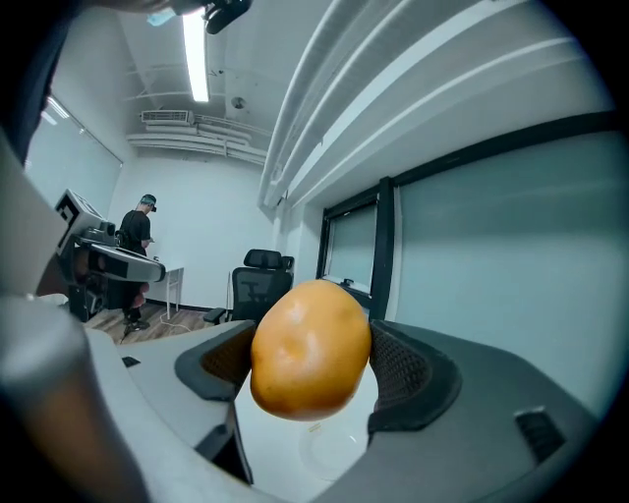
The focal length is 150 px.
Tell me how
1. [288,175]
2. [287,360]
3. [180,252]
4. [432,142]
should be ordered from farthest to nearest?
[180,252] > [288,175] > [432,142] > [287,360]

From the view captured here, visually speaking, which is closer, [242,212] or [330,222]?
[330,222]

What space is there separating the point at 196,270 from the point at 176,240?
626 mm

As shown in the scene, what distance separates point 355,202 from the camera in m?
1.343

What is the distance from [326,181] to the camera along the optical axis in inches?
52.12

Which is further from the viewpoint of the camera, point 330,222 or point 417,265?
point 330,222

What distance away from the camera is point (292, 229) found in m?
2.202

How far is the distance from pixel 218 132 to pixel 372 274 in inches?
120.80

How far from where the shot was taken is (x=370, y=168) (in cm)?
91.4

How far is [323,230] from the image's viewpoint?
1.836m

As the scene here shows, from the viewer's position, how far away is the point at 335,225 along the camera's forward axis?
69.03 inches

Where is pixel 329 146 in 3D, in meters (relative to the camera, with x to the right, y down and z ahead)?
(0.128, -0.824, 1.051)

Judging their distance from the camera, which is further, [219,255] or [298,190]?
[219,255]

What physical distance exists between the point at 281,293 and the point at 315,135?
1301 millimetres

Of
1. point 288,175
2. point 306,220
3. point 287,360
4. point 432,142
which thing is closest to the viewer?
point 287,360

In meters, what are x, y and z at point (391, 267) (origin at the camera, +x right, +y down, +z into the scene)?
(0.539, 0.125, 0.960)

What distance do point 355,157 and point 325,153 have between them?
0.326 meters

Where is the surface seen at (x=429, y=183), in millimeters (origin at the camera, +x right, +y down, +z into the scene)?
(732, -419, 752)

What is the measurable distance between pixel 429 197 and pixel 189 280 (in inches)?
128.11

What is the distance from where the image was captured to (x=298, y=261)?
1.736 meters

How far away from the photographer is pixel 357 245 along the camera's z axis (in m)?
1.359

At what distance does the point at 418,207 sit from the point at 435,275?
0.440 m

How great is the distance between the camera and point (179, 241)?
6.612ft
